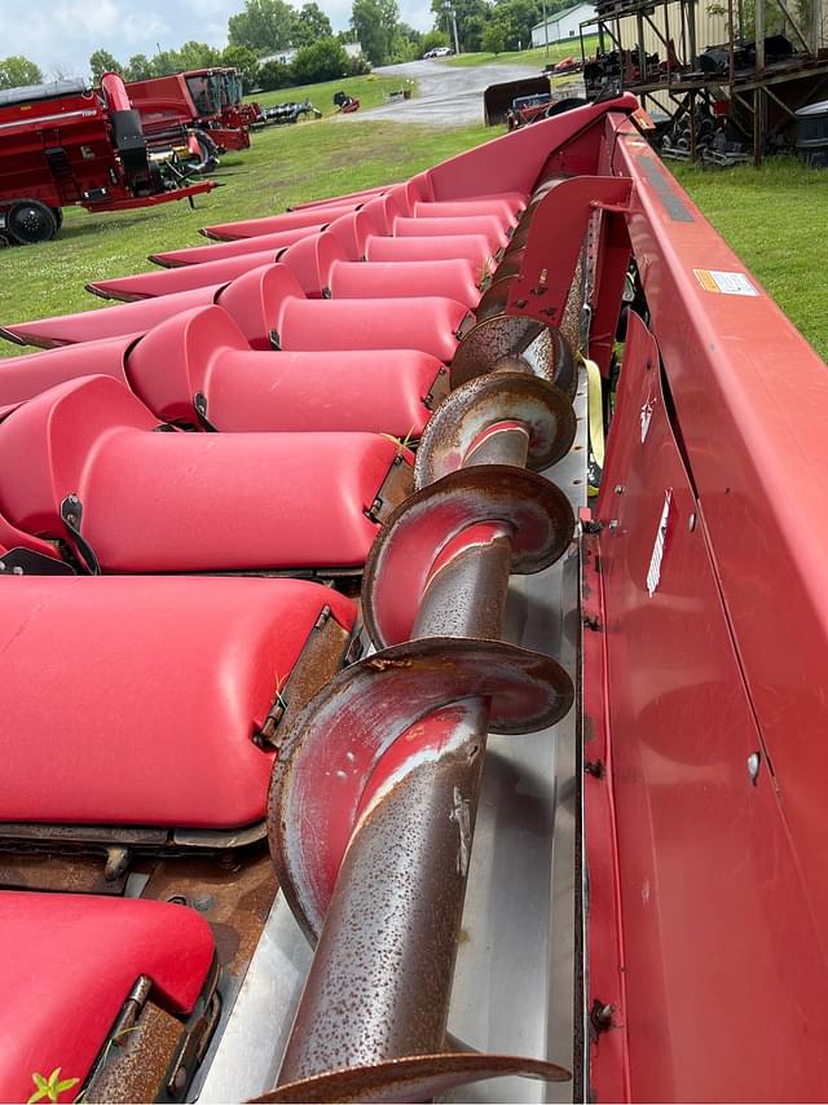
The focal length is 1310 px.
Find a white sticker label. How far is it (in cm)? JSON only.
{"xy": [659, 545], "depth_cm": 234.6}
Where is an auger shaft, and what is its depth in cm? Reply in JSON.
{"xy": [409, 846], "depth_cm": 223.9}
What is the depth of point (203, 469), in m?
2.589
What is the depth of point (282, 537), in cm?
255.7
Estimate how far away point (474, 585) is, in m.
2.389
